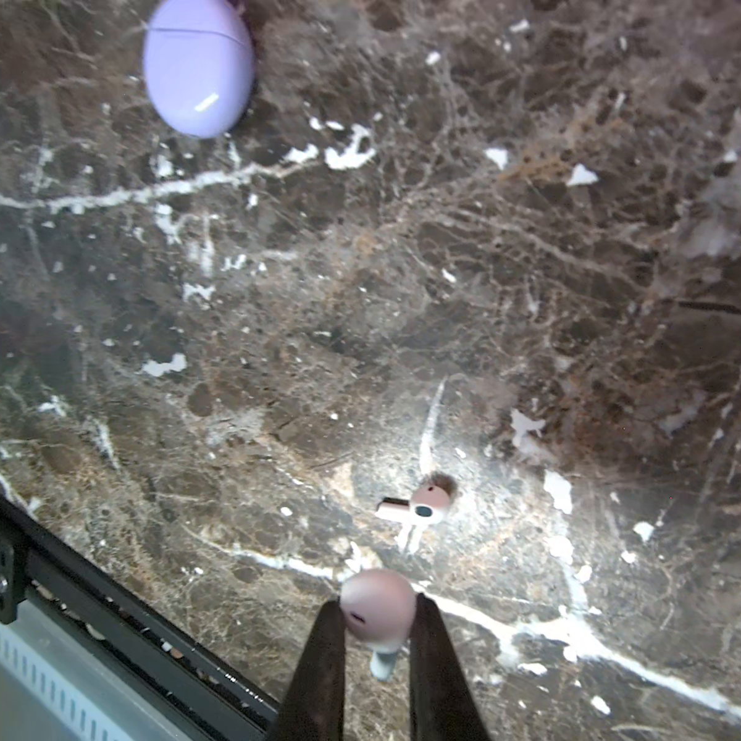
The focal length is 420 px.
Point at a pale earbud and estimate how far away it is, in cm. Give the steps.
Location: (375, 613)
Edges: (354, 637), (416, 601)
Size in the image = sqrt((416 - 354)^2 + (637 - 601)^2) = 72 px
True size: about 1.4 cm
Depth = focal length * true size / size in the image = 420 * 1.4 / 72 = 8.2 cm
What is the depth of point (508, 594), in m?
0.162
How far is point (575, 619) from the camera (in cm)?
15.3
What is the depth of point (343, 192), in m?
0.167
